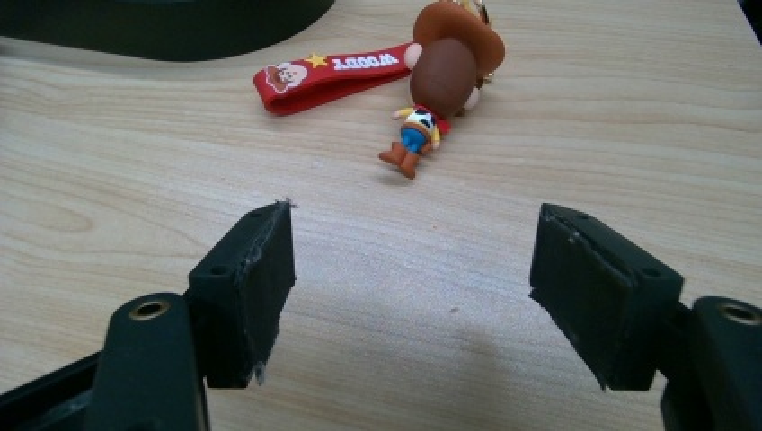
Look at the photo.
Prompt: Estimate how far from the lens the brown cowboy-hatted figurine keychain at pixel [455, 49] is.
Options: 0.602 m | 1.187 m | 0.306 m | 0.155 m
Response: 0.155 m

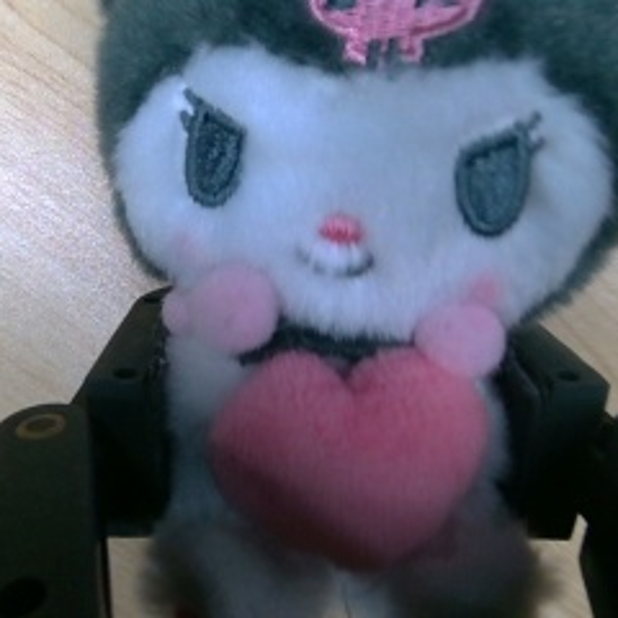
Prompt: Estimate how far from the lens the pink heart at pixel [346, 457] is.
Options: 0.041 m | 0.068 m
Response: 0.068 m

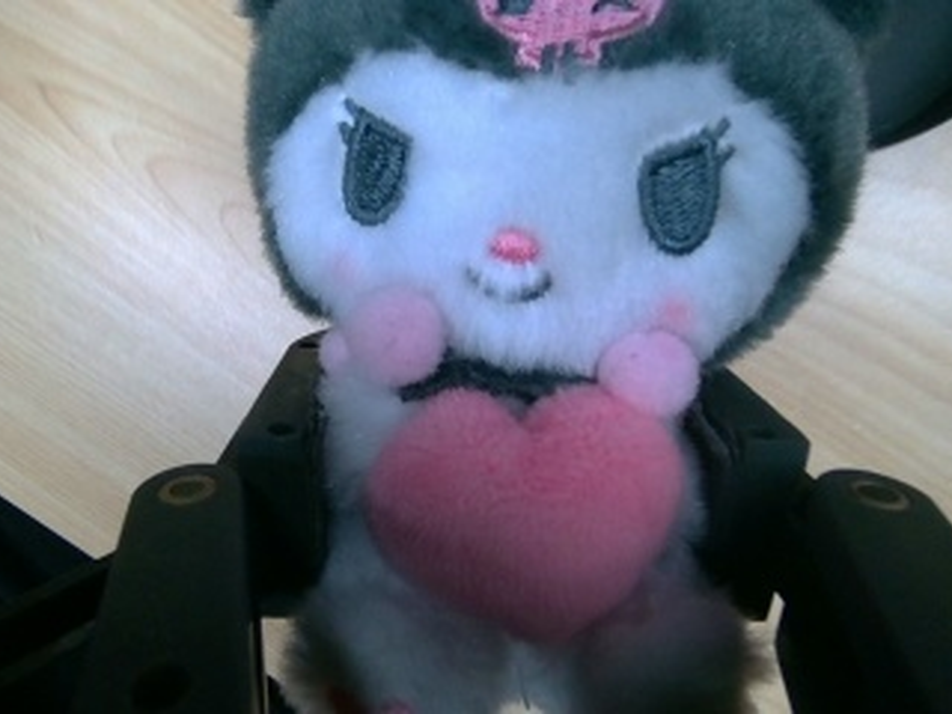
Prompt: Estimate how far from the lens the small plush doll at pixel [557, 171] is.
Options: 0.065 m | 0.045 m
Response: 0.065 m

